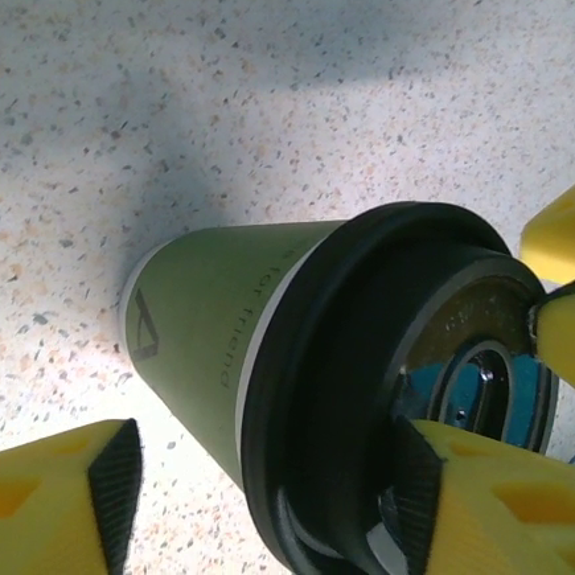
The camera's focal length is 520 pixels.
- the black lid at (337,377) L/R of the jaws: Right.
- the takeout coffee at (213,336) forward separation from the fingertips along the gripper's axis: 3 cm.
- sideways and up-down TCP shift to the takeout coffee at (213,336): Left by 1 cm and up by 1 cm.
